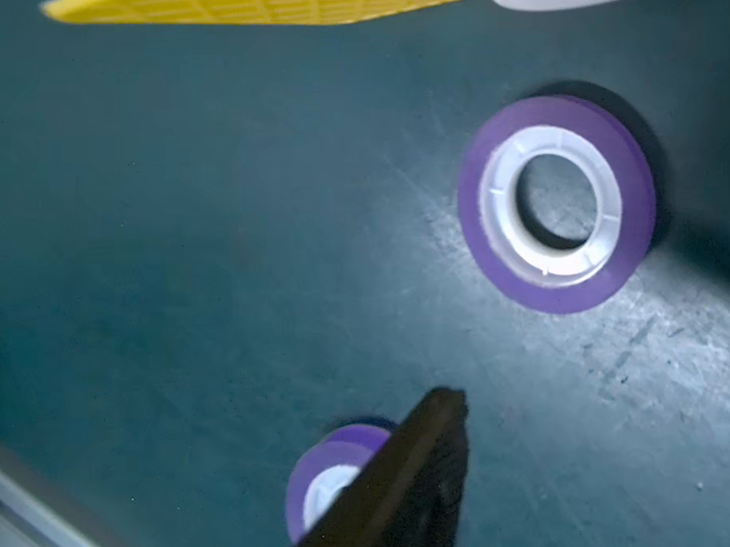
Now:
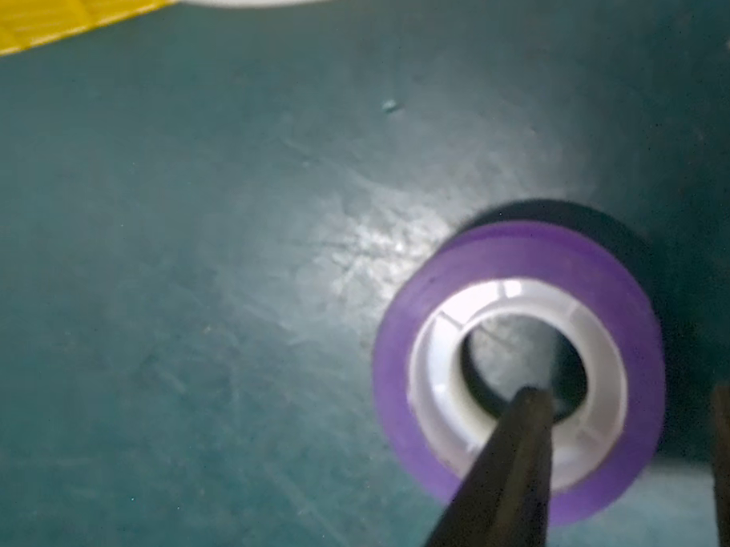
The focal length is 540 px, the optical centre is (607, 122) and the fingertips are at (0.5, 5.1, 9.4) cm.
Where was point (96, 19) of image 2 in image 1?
[404, 7]
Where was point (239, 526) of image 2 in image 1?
[429, 366]
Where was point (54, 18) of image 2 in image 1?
[389, 4]
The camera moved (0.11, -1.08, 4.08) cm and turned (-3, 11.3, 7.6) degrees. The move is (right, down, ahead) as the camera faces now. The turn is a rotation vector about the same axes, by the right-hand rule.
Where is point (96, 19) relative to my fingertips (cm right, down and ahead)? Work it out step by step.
Same point in image 1: (404, 7)
Lens distortion: small
Corrected for the turn = (404, 7) rotated by (3, -11.3, -7.6) degrees = (250, 2)
Shift in x = 250 − 96 = 154 px
Pixels from centre = 250 − 607 = -357 px
Depth = (focal length × move right − pixels from centre × move ahead) / shift = (540 × 0.11 − (-357) × 4.08) / 154 = (59.4 − (-1456.56)) / 154 = 1515.96 / 154 = 9.8 cm
Right of the camera ≈ -9.3 cm
Down from the camera ≈ -1.7 cm
Offset = (right, down, depth) − fingertips = (-9.3, -1.7, 9.8) − (0.5, 5.1, 9.4) = (-9.8, -6.8, 0.4) cm
Would closing now pinch that exact spot? no
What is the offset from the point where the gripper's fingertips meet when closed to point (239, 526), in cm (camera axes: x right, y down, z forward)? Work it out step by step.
Same point in image 1: (429, 366)
Lens distortion: small
Corrected for the turn = (429, 366) rotated by (3, -11.3, -7.6) degrees = (343, 381)
Shift in y = 381 − 526 = -145 px
Pixels from centre = 381 − 122 = 259 px
Depth = (focal length × move down − pixels from centre × move ahead) / shift = (540 × (-1.08) − 259 × 4.08) / (-145) = (-583.2 − 1056.72) / (-145) = -1639.92 / (-145) = 11.3 cm
Right of the camera ≈ -7.7 cm
Down from the camera ≈ 7.9 cm
Offset = (right, down, depth) − fingertips = (-7.7, 7.9, 11.3) − (0.5, 5.1, 9.4) = (-8.2, 2.8, 1.9) cm
Would closing now pinch that exact spot? no
